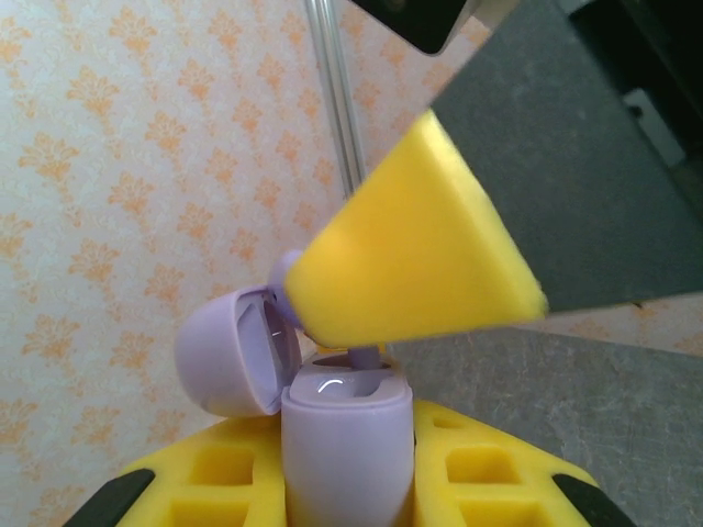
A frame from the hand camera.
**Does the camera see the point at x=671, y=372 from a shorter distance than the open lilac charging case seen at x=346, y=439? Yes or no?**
No

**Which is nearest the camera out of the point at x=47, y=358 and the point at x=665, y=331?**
point at x=47, y=358

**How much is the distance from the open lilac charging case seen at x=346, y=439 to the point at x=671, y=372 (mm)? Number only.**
645

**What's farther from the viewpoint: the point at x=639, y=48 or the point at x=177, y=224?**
point at x=177, y=224

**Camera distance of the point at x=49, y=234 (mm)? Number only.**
472

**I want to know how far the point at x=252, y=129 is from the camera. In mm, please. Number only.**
674

